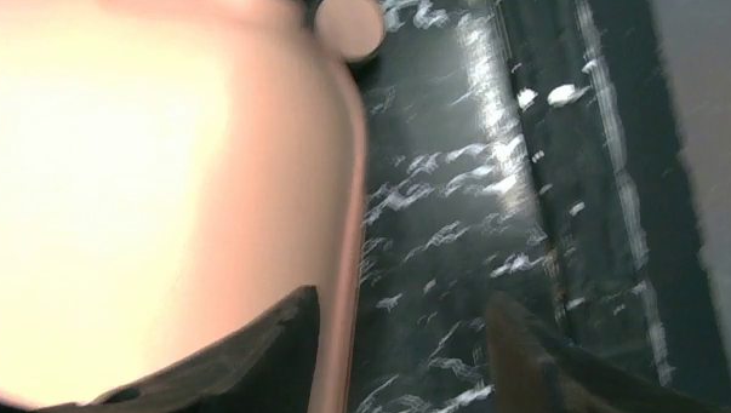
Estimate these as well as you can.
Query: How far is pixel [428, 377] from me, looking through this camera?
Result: 41.7 centimetres.
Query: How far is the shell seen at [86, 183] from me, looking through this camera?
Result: 20.3 centimetres.
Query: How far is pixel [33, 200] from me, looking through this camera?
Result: 20.4 centimetres.
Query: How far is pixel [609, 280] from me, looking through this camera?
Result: 40.6 centimetres.
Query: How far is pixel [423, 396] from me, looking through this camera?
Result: 41.7 centimetres.
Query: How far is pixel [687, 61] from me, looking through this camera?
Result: 40.0 centimetres.
